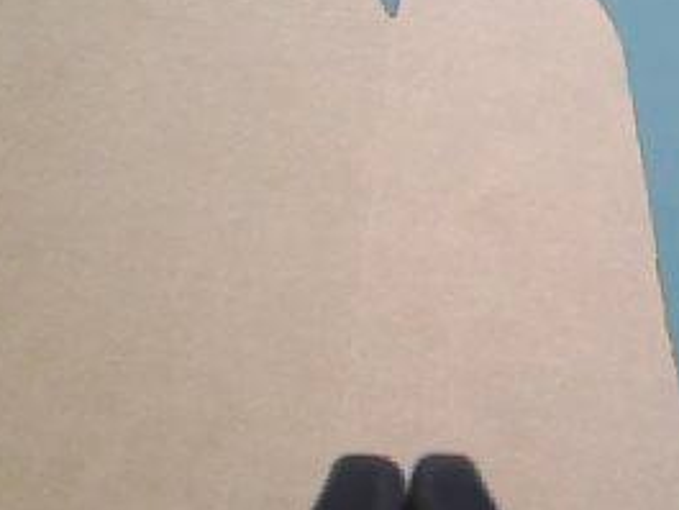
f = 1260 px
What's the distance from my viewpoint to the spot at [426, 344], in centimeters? 38.4 centimeters
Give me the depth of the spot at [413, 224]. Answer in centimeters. 42.7 centimeters
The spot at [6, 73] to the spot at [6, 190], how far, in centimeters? 7.2 centimeters
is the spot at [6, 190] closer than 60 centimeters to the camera yes
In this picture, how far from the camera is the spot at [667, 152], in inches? 18.7 inches
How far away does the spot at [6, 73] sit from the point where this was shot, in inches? 18.7 inches
